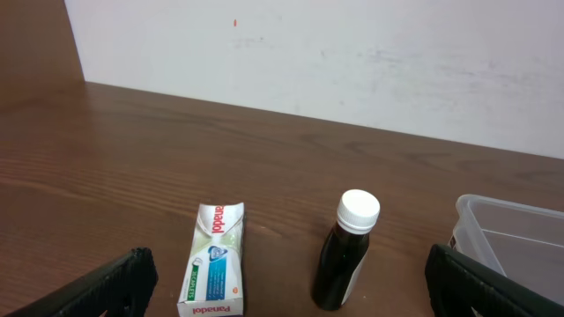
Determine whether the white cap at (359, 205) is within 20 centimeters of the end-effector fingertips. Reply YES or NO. YES.
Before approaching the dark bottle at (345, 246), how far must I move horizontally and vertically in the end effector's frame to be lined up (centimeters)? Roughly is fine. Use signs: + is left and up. [-5, -9]
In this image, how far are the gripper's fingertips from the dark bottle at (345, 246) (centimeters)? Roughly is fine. 14
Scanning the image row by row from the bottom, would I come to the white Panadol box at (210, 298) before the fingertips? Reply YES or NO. YES.
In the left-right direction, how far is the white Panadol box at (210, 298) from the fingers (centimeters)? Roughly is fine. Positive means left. 6
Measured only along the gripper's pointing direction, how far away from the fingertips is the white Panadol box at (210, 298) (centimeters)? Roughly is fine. 8
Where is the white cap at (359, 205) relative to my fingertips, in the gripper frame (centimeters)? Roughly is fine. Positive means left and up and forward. [-6, -5, 11]
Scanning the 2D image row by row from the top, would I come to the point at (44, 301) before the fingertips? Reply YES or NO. NO.
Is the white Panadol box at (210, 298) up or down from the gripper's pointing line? down
